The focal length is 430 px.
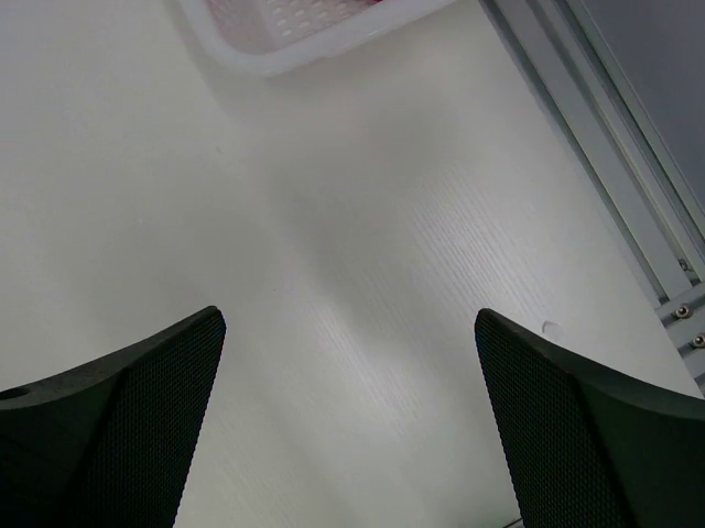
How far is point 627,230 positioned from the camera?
353mm

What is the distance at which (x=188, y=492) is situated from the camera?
1.203 ft

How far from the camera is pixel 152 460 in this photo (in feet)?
0.32

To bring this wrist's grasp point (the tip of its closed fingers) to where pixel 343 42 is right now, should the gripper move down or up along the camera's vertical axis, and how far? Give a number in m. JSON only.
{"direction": "up", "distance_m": 0.144}

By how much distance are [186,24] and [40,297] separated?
258mm

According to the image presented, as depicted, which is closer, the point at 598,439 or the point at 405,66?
the point at 598,439

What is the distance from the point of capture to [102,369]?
0.292 feet

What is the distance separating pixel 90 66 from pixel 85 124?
47 millimetres

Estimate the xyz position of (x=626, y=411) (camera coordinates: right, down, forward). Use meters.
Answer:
(0.042, 0.023, 0.067)

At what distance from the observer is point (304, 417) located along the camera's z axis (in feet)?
1.18

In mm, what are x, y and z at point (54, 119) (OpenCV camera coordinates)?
(-247, -119, 352)

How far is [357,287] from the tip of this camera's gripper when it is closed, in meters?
0.20

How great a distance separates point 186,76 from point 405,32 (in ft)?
0.59

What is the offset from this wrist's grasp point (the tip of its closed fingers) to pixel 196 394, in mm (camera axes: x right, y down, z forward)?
(-43, 20, -25)

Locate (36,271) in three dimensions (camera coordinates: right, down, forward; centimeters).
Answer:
(-26.7, 0.6, 36.0)

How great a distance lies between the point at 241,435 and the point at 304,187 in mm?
214

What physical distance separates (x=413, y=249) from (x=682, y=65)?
0.773ft

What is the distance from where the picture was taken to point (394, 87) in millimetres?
343

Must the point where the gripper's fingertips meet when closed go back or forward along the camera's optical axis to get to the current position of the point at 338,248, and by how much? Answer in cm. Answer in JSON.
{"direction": "forward", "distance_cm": 20.1}

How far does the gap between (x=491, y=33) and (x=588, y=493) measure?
351 millimetres

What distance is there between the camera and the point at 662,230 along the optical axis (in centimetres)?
35.3

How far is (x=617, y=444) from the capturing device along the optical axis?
6.9cm

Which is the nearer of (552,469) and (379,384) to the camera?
(552,469)

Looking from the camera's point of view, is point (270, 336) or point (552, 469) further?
point (270, 336)

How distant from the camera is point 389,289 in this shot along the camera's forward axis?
35.1 centimetres
